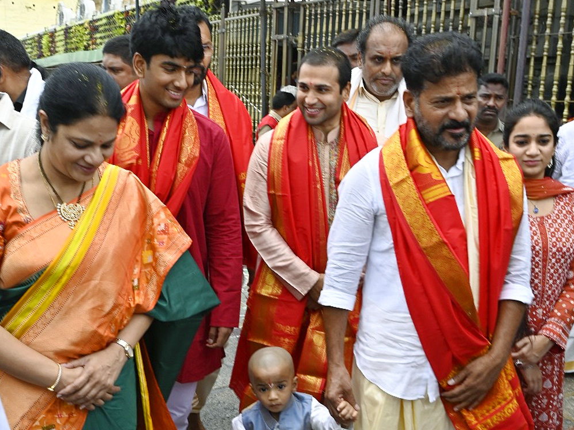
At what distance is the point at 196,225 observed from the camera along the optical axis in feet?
8.75

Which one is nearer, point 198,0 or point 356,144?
point 356,144

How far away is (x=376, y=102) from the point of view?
332 centimetres

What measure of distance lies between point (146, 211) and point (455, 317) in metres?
1.02

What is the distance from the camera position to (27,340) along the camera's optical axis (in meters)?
1.85

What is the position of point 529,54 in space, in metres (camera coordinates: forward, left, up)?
(5.52, -2.06, 1.37)

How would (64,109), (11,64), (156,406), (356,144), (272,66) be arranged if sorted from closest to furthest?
(64,109) < (156,406) < (356,144) < (11,64) < (272,66)

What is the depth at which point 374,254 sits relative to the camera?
2.07 metres

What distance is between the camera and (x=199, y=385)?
3.16 meters

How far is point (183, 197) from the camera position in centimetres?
252

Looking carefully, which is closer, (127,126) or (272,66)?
(127,126)

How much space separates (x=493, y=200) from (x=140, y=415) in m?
1.37

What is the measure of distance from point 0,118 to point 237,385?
1.52 metres

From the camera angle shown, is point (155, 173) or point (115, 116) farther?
point (155, 173)

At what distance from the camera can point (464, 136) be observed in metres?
2.00

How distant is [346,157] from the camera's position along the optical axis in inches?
110

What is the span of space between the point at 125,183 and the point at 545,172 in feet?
5.73

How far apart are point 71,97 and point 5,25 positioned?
138 ft

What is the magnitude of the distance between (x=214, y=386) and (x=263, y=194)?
160cm

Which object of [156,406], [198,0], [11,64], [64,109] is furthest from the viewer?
[198,0]

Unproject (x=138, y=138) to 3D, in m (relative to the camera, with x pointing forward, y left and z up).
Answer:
(2.54, 0.58, 0.30)

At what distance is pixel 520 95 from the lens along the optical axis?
213 inches

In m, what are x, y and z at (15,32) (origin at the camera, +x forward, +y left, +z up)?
(39.14, 16.49, 11.10)
